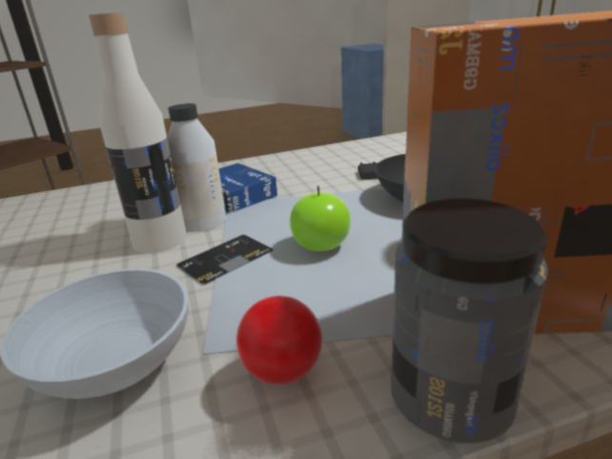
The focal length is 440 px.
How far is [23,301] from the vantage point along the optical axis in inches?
15.73

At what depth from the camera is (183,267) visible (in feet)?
1.427

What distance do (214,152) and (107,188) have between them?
258mm

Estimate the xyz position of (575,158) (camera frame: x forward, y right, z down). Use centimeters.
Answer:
(26.4, 15.7, -4.2)

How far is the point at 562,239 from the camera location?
289mm

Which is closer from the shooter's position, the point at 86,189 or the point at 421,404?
the point at 421,404

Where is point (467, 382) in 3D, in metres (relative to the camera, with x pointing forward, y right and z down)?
(0.224, 0.080, 0.076)

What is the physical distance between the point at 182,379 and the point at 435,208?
0.668 ft

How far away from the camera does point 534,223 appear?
0.220 metres

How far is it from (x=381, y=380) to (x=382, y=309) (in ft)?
0.246

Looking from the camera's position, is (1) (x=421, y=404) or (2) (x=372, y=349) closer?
(1) (x=421, y=404)

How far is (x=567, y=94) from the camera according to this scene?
0.248 metres

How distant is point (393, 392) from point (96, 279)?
245 mm

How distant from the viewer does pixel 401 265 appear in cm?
22.8

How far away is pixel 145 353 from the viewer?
0.878 ft

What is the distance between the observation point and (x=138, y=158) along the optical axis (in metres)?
0.421

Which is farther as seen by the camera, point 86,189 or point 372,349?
point 86,189

